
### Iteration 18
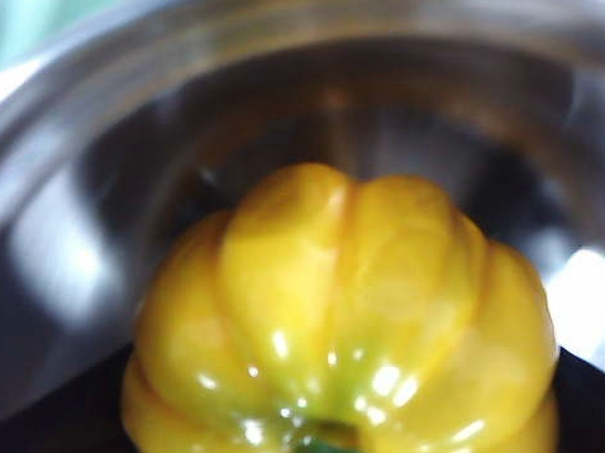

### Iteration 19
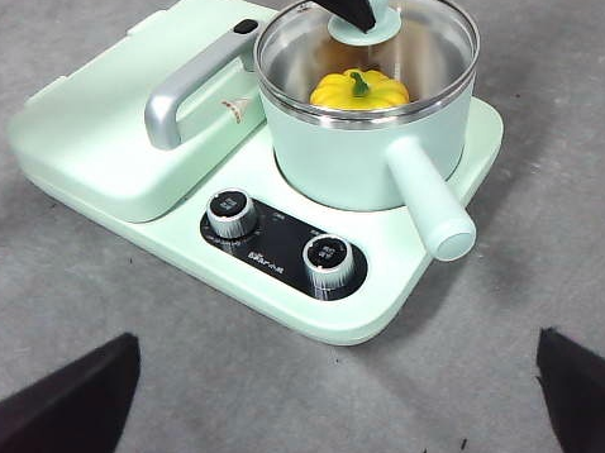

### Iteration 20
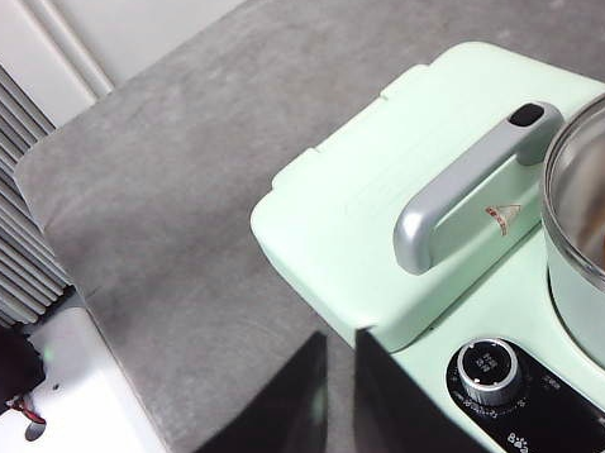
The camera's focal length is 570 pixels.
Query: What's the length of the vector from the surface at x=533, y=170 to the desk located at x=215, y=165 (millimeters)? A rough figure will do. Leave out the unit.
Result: 369
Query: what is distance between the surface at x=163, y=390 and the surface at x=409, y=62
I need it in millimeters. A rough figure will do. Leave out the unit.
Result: 424
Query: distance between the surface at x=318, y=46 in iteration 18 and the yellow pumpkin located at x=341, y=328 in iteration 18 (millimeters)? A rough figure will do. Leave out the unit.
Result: 74
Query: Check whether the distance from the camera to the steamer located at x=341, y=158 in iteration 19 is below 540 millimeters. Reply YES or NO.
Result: YES.
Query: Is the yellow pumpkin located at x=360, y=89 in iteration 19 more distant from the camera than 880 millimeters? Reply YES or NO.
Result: NO.
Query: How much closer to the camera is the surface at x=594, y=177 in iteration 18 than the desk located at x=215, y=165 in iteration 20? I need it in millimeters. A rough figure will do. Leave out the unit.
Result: 507
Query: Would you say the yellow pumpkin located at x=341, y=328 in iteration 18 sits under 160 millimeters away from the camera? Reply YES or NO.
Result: YES.
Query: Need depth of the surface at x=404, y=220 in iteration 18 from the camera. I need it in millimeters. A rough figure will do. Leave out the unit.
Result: 89
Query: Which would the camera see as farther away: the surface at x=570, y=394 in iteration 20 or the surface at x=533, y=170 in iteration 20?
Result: surface at x=533, y=170 in iteration 20
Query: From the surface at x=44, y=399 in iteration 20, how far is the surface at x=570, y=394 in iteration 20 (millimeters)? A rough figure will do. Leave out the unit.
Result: 436
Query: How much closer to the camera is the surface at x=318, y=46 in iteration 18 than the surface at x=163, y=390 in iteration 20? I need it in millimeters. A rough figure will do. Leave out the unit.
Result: 347
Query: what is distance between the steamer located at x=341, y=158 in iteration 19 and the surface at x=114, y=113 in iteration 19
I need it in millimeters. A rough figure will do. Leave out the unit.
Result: 204
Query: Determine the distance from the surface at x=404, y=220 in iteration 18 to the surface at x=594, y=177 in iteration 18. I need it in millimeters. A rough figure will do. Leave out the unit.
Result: 70
